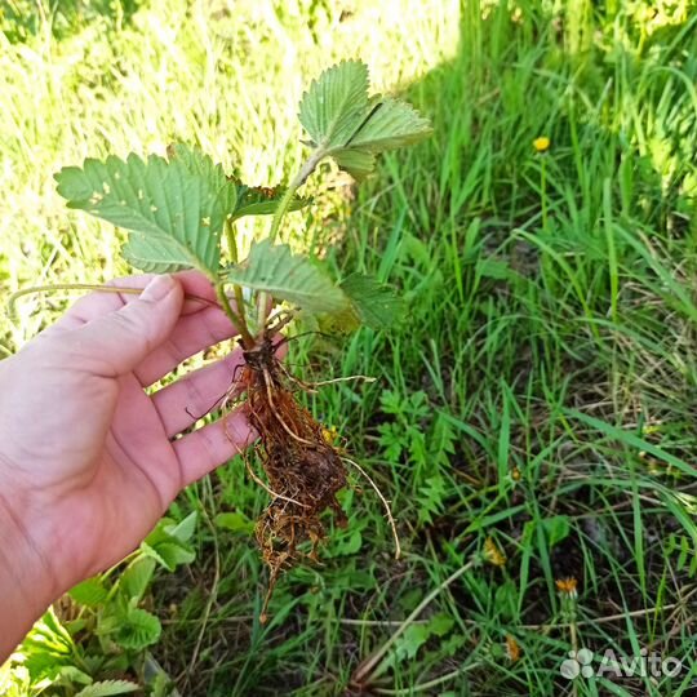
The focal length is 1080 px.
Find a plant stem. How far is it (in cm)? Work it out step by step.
Position in the image: (283, 212)
Opposite edges: (258, 328), (318, 146)
Span in pixels = sqrt((318 - 258)**2 + (328 - 146)**2) = 192 px
Actual span ~ 7.1 cm
Distance = focal length * actual span / span in pixels = 1080 * 7.1 / 192 = 39.9 cm
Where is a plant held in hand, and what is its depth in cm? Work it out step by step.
Position in the image: (195, 239)
Opposite edges: (296, 556), (311, 84)
Span in pixels = sqrt((311 - 296)**2 + (556 - 84)**2) = 472 px
Actual span ~ 17.4 cm
Distance = focal length * actual span / span in pixels = 1080 * 17.4 / 472 = 39.8 cm
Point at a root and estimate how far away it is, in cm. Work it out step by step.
Position in the image: (293, 465)
Opposite edges: (267, 331), (309, 558)
Span in pixels = sqrt((309 - 267)**2 + (558 - 331)**2) = 231 px
Actual span ~ 9.2 cm
Distance = focal length * actual span / span in pixels = 1080 * 9.2 / 231 = 43.0 cm
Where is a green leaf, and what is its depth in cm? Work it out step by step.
Position in the image: (158, 205)
Opposite edges: (58, 173), (221, 227)
Span in pixels = sqrt((221 - 58)**2 + (227 - 173)**2) = 172 px
Actual span ~ 5.9 cm
Distance = focal length * actual span / span in pixels = 1080 * 5.9 / 172 = 37.0 cm
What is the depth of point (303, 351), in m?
0.513
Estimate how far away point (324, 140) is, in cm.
40.5
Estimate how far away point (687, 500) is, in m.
0.441
